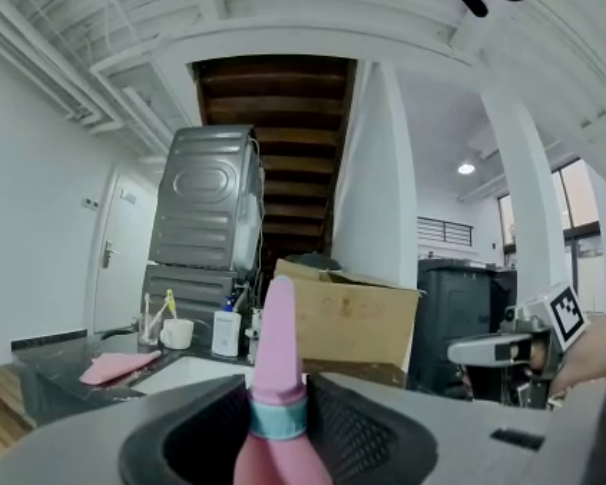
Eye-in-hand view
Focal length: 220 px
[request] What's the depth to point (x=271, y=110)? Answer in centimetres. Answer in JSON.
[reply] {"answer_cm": 172.3}
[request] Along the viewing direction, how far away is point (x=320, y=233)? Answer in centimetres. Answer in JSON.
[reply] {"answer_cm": 274.2}
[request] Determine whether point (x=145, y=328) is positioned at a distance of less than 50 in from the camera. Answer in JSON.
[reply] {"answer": true}
